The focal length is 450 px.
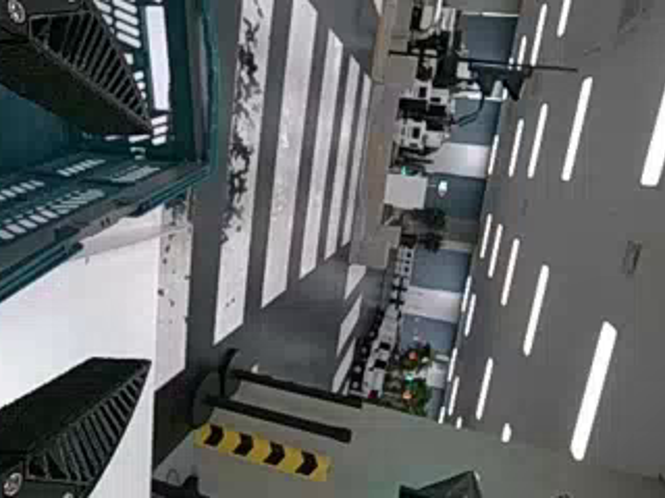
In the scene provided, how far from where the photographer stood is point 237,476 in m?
2.555

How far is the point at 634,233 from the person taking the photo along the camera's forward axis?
371.2 centimetres

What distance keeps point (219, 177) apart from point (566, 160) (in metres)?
5.225

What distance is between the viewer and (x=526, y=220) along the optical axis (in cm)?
792.6

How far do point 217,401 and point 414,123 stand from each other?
7.472 meters

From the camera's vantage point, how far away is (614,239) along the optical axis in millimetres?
4117

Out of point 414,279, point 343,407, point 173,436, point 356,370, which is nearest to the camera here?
point 173,436

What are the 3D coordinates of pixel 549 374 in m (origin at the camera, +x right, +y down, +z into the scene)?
(2.439, 1.420, 5.185)

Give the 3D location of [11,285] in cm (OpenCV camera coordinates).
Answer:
(-17.0, 1.9, 22.9)

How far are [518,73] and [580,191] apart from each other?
1.730 meters

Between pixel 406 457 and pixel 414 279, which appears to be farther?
pixel 414 279

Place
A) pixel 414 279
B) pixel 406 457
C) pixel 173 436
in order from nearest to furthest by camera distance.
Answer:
pixel 173 436 → pixel 406 457 → pixel 414 279

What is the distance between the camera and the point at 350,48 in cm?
464.6

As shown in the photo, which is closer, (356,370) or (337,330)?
(337,330)

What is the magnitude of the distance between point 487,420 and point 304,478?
6.419m

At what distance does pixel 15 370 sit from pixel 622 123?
5.202 meters

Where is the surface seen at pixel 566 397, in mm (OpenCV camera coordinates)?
(2296, 1467, 4535)

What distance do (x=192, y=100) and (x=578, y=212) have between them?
567.7 centimetres

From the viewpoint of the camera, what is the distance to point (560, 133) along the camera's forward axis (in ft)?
21.823

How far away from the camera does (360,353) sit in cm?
1011.4

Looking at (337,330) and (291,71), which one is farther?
(337,330)

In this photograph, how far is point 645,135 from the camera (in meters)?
3.852

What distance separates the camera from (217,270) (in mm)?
2521
